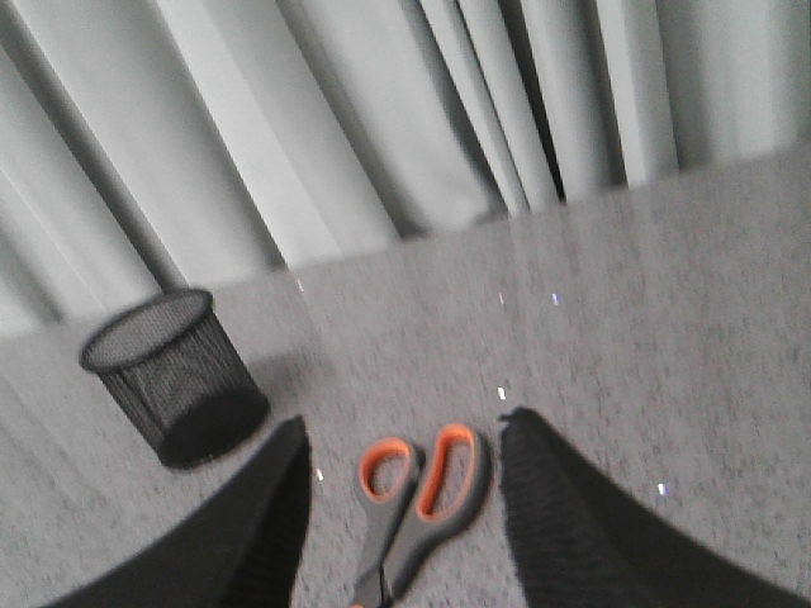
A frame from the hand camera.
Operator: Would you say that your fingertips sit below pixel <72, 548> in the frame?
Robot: no
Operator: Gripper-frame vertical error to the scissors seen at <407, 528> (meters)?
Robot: down by 0.146 metres
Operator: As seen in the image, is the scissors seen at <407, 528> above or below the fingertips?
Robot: below
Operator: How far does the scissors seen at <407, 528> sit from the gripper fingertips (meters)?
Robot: 0.207 metres
